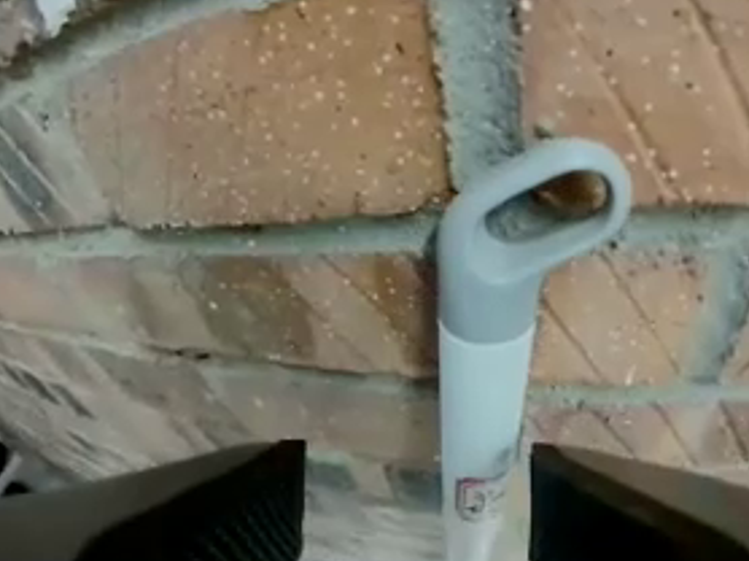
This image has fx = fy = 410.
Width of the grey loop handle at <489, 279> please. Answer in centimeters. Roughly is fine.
Looks like 2 centimeters.
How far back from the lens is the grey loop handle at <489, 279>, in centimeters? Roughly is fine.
Its depth is about 7 centimeters.
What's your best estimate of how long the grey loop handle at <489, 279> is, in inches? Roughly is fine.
2 inches end to end.
